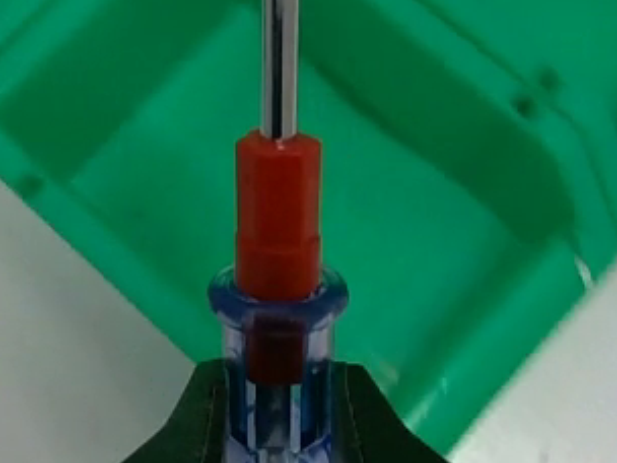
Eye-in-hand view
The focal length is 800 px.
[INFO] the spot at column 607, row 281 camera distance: 0.294 metres
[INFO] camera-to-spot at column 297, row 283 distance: 0.117 metres
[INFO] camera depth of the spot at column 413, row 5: 0.232 metres
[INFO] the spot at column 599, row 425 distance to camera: 0.283 metres
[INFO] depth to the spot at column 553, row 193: 0.245 metres
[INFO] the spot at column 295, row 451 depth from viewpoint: 0.124 metres
